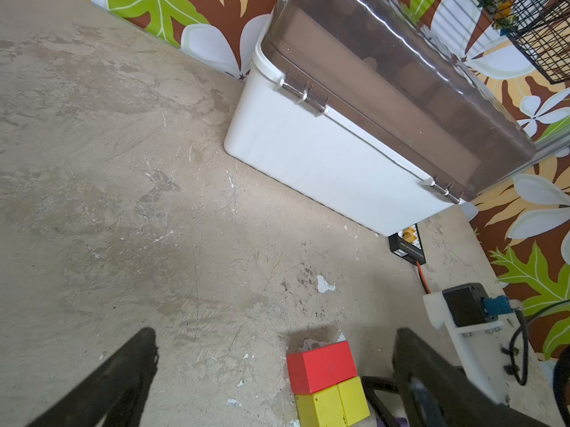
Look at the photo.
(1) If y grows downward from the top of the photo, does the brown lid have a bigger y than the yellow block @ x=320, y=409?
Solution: no
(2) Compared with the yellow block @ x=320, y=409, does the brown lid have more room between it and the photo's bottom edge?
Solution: yes
